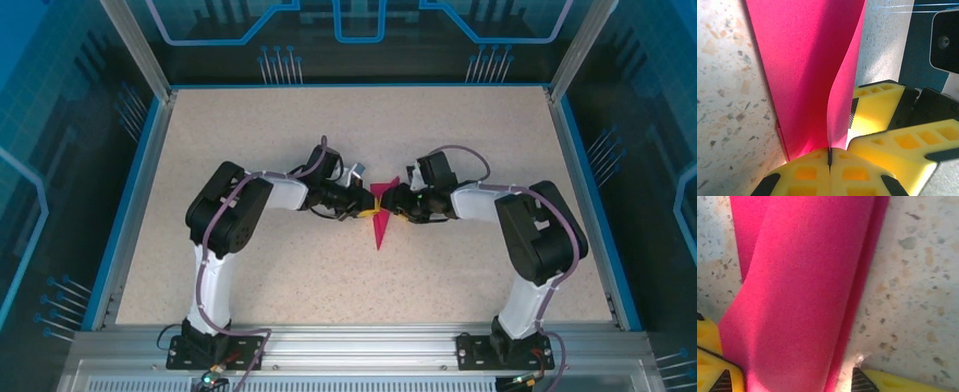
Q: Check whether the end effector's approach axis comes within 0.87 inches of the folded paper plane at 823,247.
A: No.
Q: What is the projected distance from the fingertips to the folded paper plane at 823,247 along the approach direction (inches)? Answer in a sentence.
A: Projected onto the approach axis, the distance from the fingertips to the folded paper plane at 823,247 comes to 0.2 inches.
